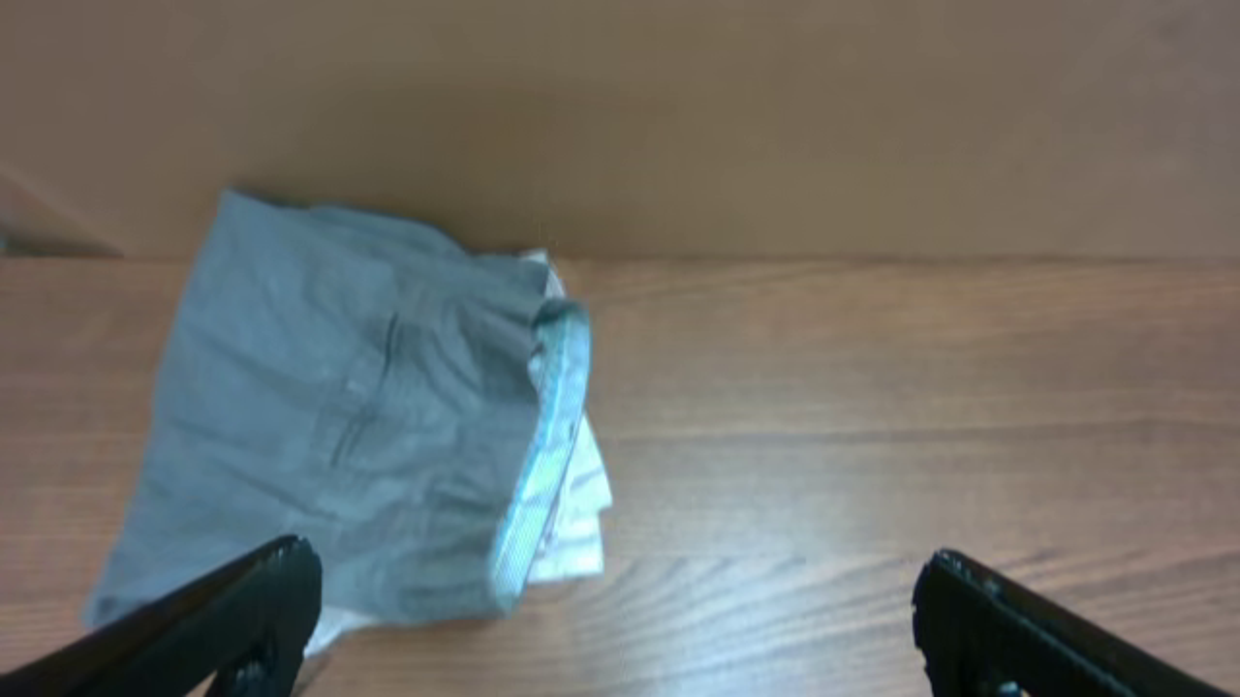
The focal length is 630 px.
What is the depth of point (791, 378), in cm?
50.6
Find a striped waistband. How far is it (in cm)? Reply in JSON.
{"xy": [553, 426], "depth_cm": 40.7}
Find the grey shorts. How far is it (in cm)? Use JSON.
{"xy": [349, 426], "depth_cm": 38.7}
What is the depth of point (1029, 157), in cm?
43.8
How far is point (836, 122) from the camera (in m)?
0.402
